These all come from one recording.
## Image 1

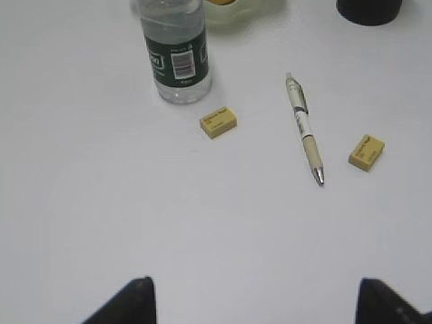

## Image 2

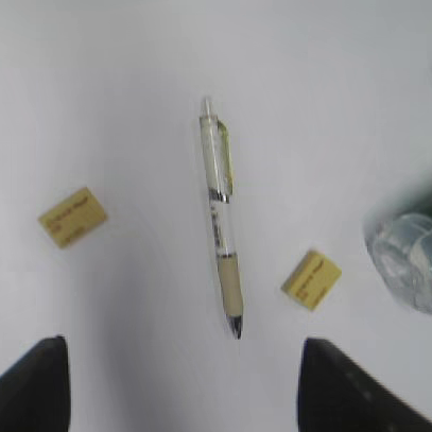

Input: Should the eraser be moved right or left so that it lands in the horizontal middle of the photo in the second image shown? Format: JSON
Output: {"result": "left"}
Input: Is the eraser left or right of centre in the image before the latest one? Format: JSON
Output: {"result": "right"}
